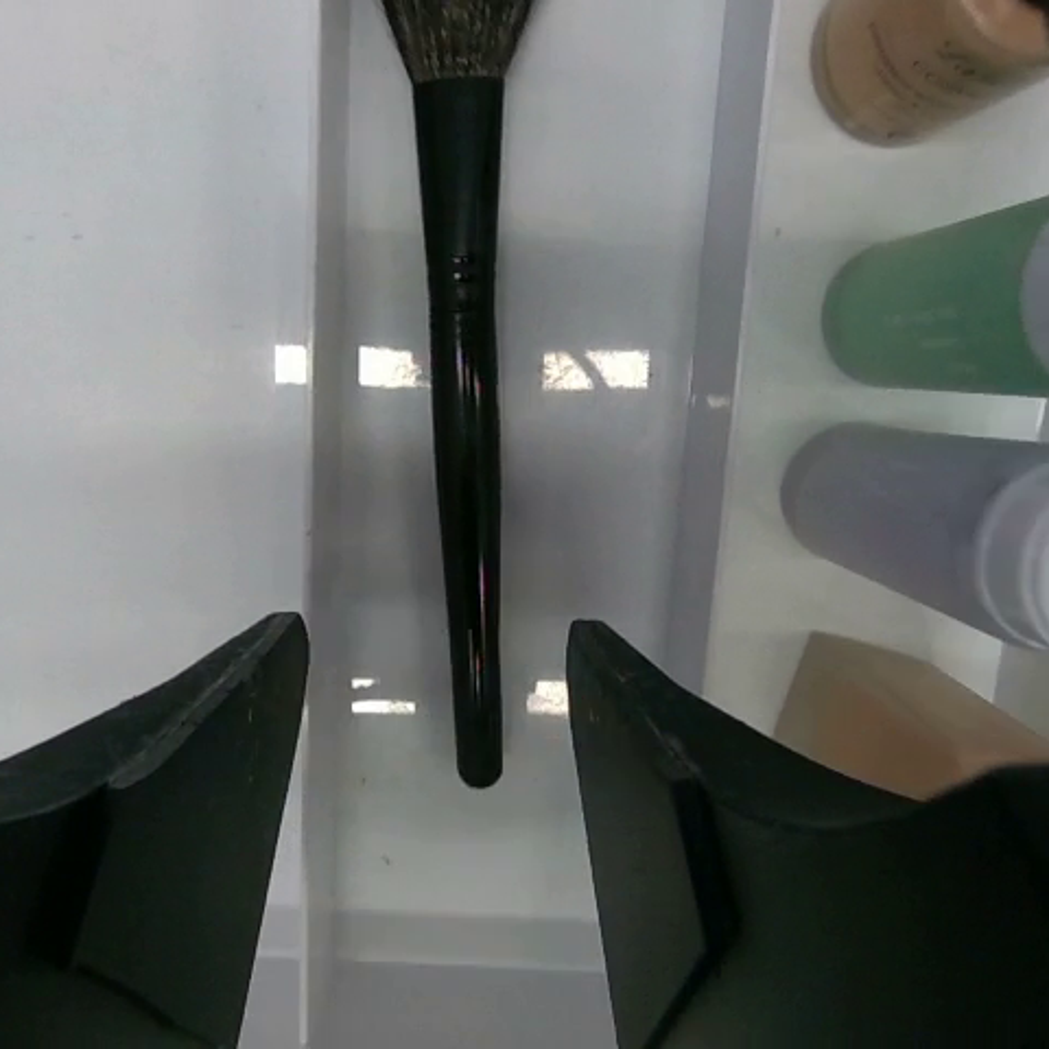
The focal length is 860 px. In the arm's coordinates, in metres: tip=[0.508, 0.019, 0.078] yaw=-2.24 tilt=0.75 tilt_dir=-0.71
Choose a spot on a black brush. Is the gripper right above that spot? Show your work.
Black brush: at (460, 44)
Spot straight below the gripper: (438, 592)
Error right in the image ≈ 0.005 m
Error up in the image ≈ 0.108 m
Image right, in the arm's axes = (cos(yaw), sin(yaw)) = (cos(-2.24), sin(-2.24)) = (-0.620, -0.784)
Image up, in the arm's axes = (-sin(yaw), cos(yaw)) = (0.784, -0.620)
Move = error right × image right + error up × image up = 0.005 × (-0.620, -0.784) + 0.108 × (0.784, -0.620) = (0.082, -0.071) m
Goal = tip + move = (0.508, 0.019) + (0.082, -0.071) = (0.590, -0.052) m
Length of the move = √(0.082² + (-0.071)²) = 0.108 m
Lined up (within 0.02 m)? 0.108 ≥ 0.02, so no
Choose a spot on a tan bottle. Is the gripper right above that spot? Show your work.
Tan bottle: at (901, 66)
Spot straight below the gripper: (438, 592)
Error right in the image ≈ 0.081 m
Error up in the image ≈ 0.098 m
Image right, in the arm's axes = (cos(yaw), sin(yaw)) = (cos(-2.24), sin(-2.24)) = (-0.620, -0.784)
Image up, in the arm's axes = (-sin(yaw), cos(yaw)) = (0.784, -0.620)
Move = error right × image right + error up × image up = 0.081 × (-0.620, -0.784) + 0.098 × (0.784, -0.620) = (0.027, -0.124) m
Goal = tip + move = (0.508, 0.019) + (0.027, -0.124) = (0.535, -0.105) m
Length of the move = √(0.027² + (-0.124)²) = 0.127 m
Lined up (within 0.02 m)? 0.127 ≥ 0.02, so no
